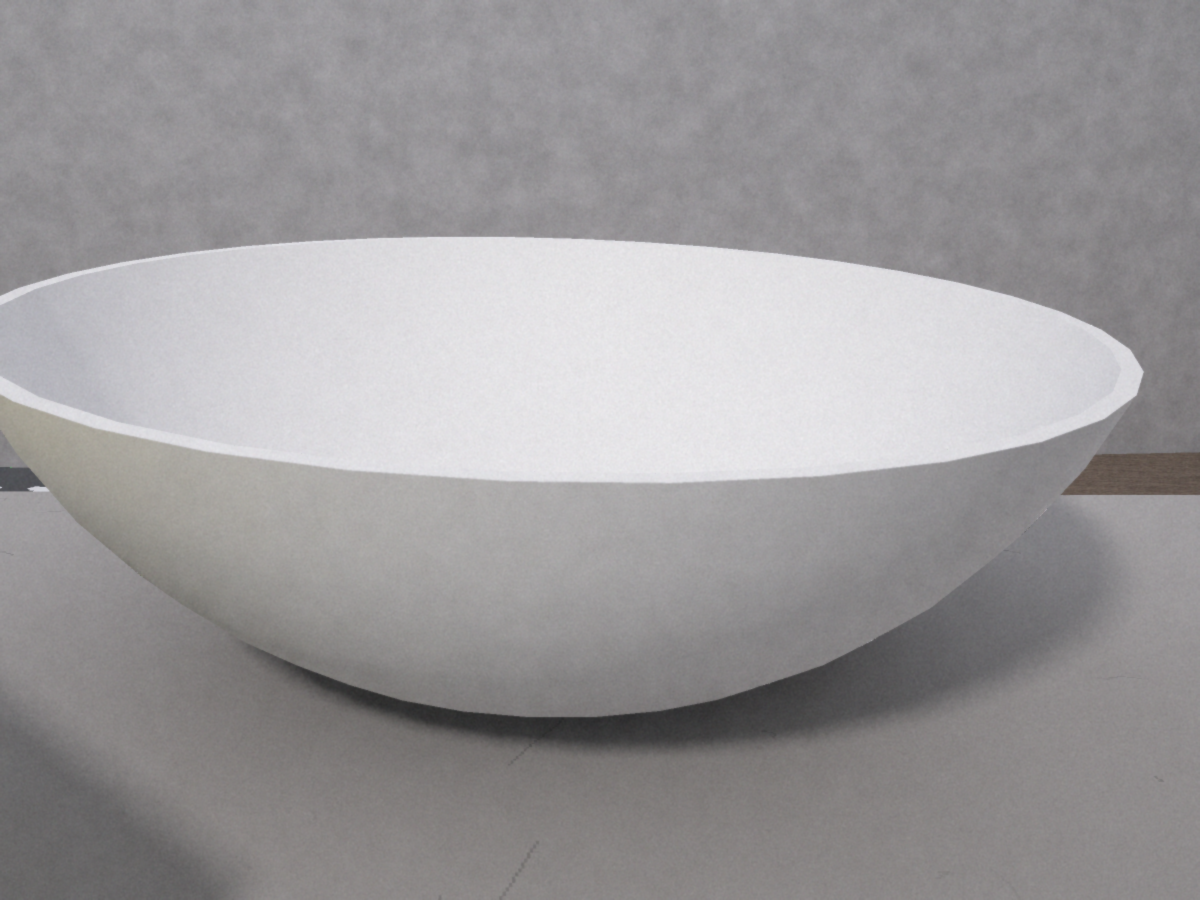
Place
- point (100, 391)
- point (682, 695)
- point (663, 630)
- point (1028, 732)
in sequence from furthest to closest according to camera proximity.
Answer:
point (100, 391) > point (1028, 732) > point (682, 695) > point (663, 630)

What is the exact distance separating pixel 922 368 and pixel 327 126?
7.588 feet

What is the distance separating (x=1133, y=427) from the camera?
114.64 inches

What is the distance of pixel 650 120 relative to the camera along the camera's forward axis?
2.502 metres

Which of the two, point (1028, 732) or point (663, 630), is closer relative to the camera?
point (663, 630)

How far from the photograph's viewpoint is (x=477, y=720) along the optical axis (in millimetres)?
183

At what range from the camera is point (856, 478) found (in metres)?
0.129

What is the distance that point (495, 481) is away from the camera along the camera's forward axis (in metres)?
0.121

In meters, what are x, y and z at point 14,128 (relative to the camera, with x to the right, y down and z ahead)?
(-1.097, -0.602, 2.301)

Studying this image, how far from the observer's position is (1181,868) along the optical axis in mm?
154

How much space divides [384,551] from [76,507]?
0.168ft

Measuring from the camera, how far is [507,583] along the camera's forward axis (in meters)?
0.131

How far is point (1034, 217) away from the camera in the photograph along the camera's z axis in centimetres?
271.1

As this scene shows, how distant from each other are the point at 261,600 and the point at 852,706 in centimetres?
9.4

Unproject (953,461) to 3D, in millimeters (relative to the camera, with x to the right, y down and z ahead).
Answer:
(38, 1, 133)

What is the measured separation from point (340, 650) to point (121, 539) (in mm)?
31

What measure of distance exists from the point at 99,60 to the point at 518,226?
2.767ft

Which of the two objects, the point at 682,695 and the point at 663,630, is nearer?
the point at 663,630

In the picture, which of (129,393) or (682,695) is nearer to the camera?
(682,695)

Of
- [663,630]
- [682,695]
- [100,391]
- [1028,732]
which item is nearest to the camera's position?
[663,630]

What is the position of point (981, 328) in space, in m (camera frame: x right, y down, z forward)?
(0.074, -0.024, 0.239)

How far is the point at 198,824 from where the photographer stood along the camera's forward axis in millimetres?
156
